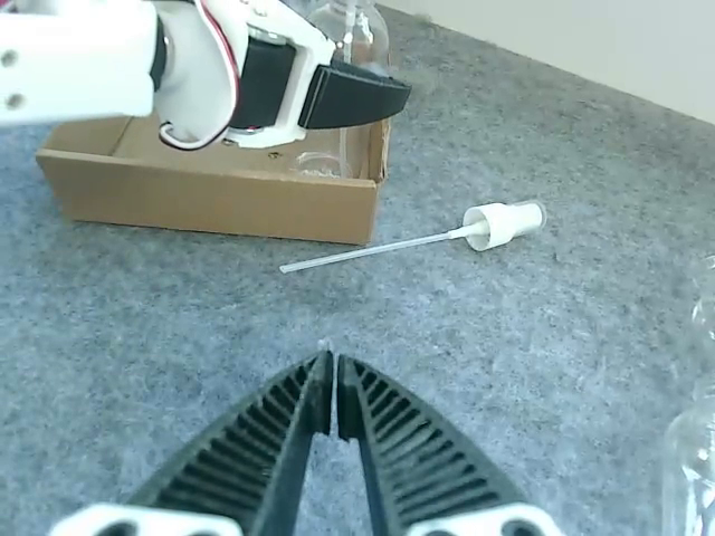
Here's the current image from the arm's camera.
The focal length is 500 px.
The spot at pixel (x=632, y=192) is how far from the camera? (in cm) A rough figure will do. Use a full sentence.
The distance between the lens and the spot at pixel (x=632, y=192) is 31 centimeters.
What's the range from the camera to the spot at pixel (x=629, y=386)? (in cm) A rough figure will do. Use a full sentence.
The distance between the lens and the spot at pixel (x=629, y=386) is 22 centimeters.
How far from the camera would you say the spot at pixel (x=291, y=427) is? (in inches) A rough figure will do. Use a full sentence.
In camera coordinates, the spot at pixel (x=291, y=427) has a depth of 4 inches.
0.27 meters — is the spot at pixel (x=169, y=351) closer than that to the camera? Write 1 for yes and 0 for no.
1
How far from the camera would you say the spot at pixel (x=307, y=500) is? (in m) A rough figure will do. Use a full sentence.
The distance from the camera to the spot at pixel (x=307, y=500) is 0.18 meters.
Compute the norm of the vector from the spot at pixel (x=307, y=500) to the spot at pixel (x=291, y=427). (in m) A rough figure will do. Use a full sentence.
Going straight from the spot at pixel (x=307, y=500) to the spot at pixel (x=291, y=427) covers 0.09 meters.
